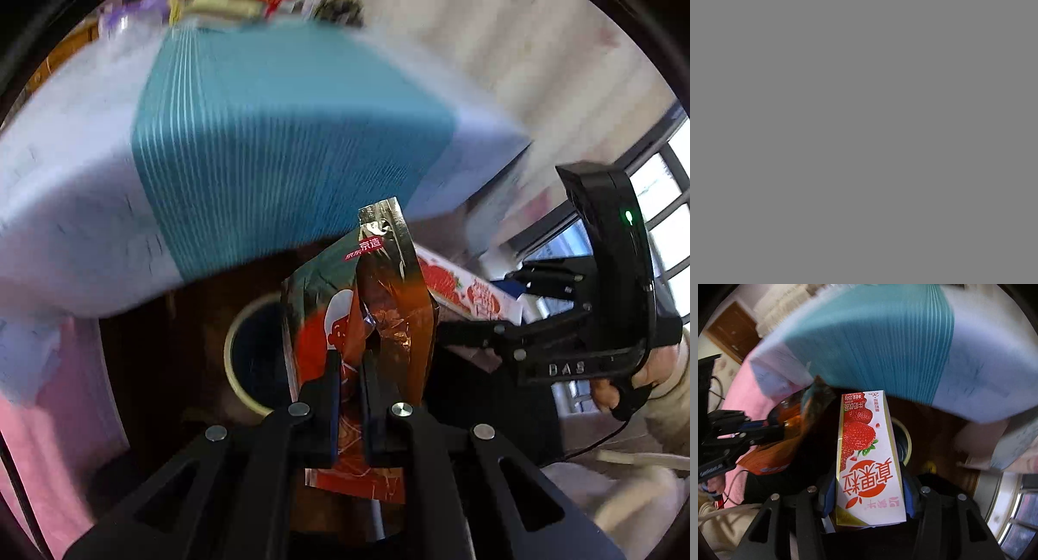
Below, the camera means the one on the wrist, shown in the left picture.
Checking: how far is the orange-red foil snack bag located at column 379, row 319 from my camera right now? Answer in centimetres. about 11.9 centimetres
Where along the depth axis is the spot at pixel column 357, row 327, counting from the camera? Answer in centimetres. about 11.9 centimetres
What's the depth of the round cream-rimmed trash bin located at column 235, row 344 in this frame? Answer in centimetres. about 45.2 centimetres
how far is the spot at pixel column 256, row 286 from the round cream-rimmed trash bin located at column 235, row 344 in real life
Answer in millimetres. about 325 millimetres
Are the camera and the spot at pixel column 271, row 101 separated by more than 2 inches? yes
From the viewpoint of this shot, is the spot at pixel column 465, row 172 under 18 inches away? yes
